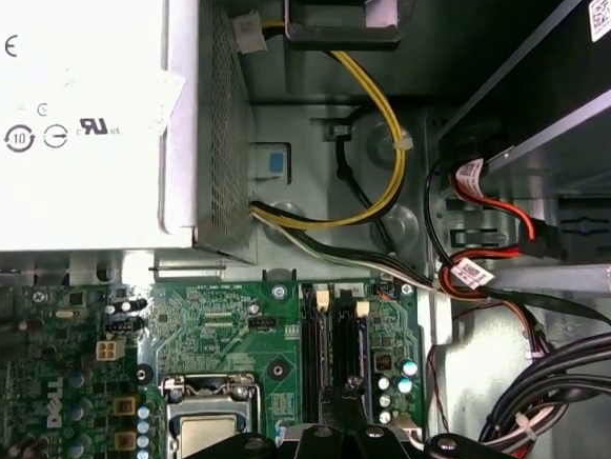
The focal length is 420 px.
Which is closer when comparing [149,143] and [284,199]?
[149,143]

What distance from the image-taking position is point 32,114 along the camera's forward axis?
0.099 meters

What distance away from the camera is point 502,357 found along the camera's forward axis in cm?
25.1

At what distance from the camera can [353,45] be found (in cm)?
10.9

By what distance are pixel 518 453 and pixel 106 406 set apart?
209mm

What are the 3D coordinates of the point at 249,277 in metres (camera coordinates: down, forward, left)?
(0.028, 0.245, 0.032)

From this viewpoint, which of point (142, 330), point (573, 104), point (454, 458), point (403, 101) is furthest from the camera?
point (403, 101)

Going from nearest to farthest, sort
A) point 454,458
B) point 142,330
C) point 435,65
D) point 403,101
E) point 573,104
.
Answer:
1. point 454,458
2. point 573,104
3. point 435,65
4. point 142,330
5. point 403,101

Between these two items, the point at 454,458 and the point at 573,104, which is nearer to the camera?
the point at 454,458

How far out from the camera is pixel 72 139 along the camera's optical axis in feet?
0.323

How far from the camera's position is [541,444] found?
0.248 metres

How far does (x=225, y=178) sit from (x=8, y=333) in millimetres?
176

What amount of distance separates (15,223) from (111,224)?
0.022 m

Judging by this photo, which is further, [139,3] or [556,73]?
[556,73]

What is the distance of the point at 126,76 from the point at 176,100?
0.043 ft

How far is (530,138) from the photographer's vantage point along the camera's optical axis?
15.5 centimetres

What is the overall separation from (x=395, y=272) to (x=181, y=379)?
132mm

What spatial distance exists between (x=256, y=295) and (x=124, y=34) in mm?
159

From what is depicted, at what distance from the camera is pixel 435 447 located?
0.323ft

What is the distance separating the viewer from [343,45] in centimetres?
10.9

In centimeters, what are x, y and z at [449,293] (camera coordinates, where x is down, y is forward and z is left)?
(3.4, 21.7, -7.6)

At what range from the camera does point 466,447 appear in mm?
98

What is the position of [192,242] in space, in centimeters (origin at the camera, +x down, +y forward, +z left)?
(0.3, 9.7, 2.6)
